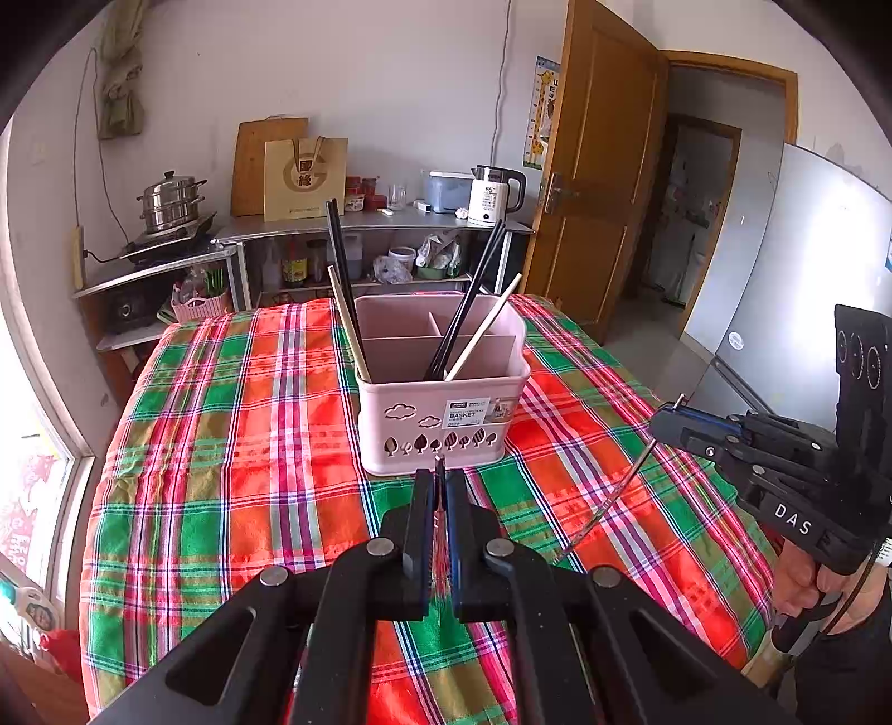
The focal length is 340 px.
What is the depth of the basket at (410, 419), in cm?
27.9
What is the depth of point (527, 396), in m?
0.436
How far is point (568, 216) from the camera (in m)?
1.292
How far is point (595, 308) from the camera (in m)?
1.783
